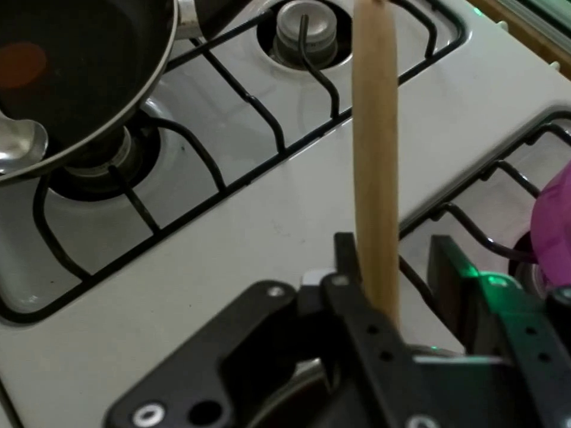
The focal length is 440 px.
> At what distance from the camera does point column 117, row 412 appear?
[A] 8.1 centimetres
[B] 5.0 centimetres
[A]
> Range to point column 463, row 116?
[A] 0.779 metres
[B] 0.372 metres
[B]
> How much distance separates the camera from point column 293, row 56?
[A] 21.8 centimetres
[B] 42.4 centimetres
[B]
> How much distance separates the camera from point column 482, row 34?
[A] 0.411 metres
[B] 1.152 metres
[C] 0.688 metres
[A]
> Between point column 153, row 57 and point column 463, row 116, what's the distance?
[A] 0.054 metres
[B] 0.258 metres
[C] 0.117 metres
[B]
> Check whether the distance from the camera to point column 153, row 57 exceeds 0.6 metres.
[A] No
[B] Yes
[A]
